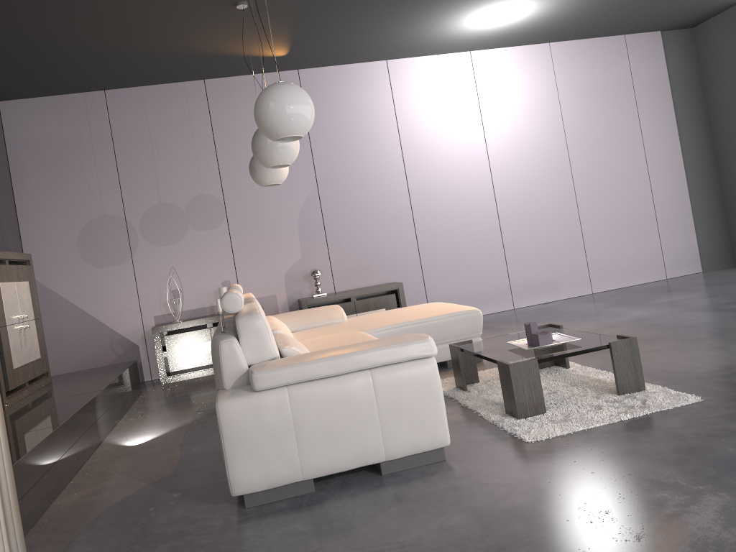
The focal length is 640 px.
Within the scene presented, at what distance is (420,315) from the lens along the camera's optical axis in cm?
461

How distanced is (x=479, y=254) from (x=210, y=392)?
3.41 m

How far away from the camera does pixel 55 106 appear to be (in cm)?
640

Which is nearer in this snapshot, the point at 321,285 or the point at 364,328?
the point at 364,328

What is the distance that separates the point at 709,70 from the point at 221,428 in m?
7.64

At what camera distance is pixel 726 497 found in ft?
6.46

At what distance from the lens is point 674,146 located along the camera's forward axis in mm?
7768

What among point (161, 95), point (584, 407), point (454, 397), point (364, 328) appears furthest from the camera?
point (161, 95)

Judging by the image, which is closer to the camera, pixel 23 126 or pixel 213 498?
pixel 213 498

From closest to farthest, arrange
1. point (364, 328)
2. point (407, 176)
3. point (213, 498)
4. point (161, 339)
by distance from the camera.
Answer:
1. point (213, 498)
2. point (364, 328)
3. point (161, 339)
4. point (407, 176)

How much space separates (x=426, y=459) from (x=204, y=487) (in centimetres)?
103

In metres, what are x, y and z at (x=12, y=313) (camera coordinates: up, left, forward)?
(-0.50, 2.56, 4.59)

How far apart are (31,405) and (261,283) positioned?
2.82m

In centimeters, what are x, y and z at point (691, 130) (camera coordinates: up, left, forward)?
(141, -399, 785)

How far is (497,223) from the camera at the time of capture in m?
7.27

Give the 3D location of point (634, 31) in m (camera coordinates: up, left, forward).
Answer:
(2.55, -3.19, 7.62)

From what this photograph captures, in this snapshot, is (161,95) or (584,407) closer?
(584,407)

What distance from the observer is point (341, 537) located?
213 centimetres

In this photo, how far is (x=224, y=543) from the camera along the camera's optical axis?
225 cm

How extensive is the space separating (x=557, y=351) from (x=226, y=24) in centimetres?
382

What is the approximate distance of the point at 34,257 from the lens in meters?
6.30

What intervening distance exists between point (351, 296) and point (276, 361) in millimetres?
3829

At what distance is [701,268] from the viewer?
7793mm
